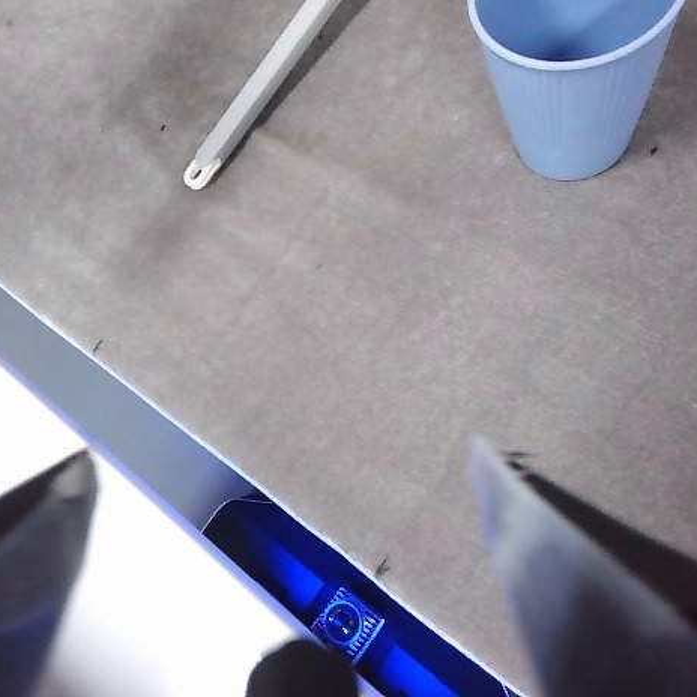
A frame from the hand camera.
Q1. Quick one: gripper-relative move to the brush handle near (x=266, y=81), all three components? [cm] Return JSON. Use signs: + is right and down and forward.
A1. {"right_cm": -1.5, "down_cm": -6.6, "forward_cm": 34.6}

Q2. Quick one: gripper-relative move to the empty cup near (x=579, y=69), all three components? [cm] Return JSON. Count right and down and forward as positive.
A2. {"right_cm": 11.0, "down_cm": -7.3, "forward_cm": 16.3}

